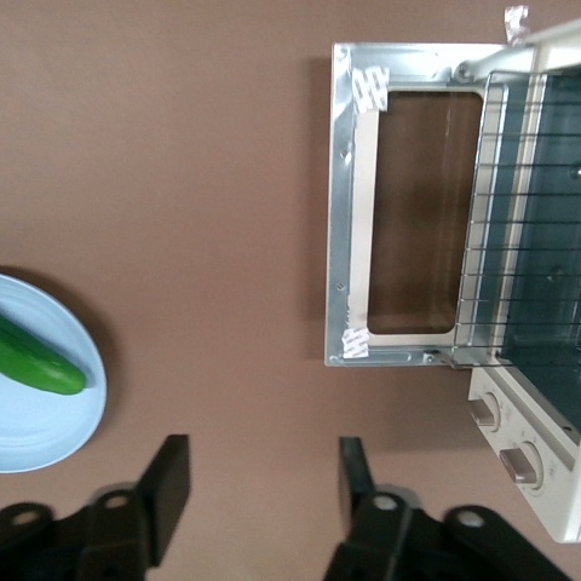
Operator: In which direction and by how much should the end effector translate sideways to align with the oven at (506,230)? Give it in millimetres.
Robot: right 195 millimetres
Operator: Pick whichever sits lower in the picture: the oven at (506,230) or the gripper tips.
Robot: the gripper tips
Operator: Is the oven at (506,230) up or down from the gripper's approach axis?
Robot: up
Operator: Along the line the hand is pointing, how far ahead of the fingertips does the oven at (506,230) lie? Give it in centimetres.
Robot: 28.0 centimetres
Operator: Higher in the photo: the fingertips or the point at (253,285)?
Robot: the point at (253,285)
